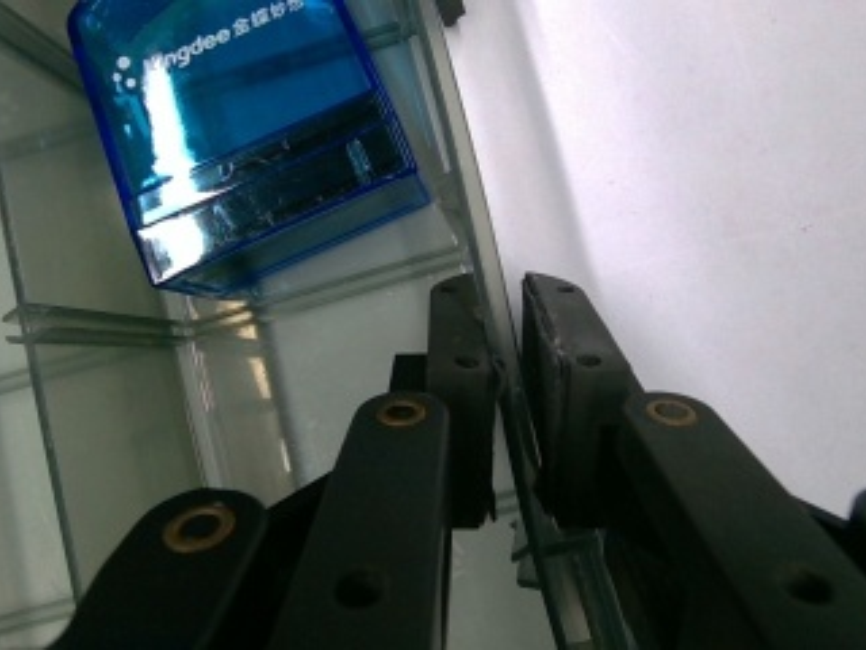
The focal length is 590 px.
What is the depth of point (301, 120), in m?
0.098
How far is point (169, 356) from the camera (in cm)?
11.5
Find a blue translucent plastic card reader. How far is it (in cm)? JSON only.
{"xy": [261, 161], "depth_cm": 9.9}
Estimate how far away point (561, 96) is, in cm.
11.7
